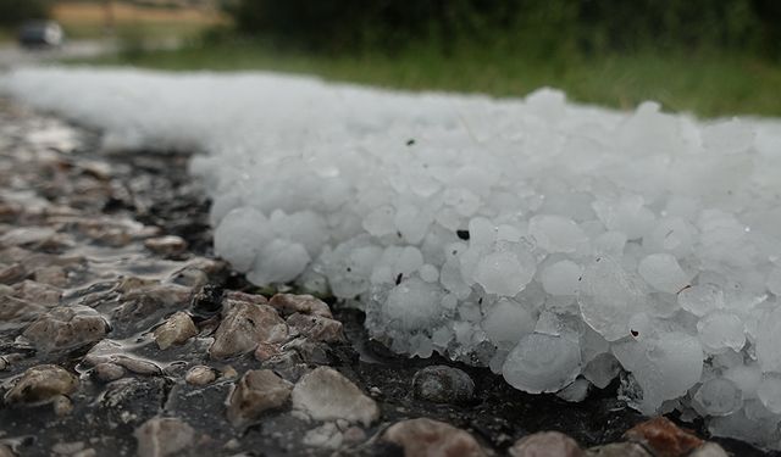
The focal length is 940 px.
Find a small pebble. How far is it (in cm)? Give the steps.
Position in the image: (333, 397)
Endpoints: (295, 385), (378, 413)
Size in pixels = sqrt((378 - 295)^2 + (413 - 385)^2) = 88 px
Physical size: about 1.3 cm
Distance = focal length * physical size / size in pixels = 940 * 1.3 / 88 = 13.9 cm
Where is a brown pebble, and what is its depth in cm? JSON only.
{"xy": [256, 395], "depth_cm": 13.7}
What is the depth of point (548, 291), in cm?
15.3
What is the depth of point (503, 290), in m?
0.154
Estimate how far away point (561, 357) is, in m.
0.146
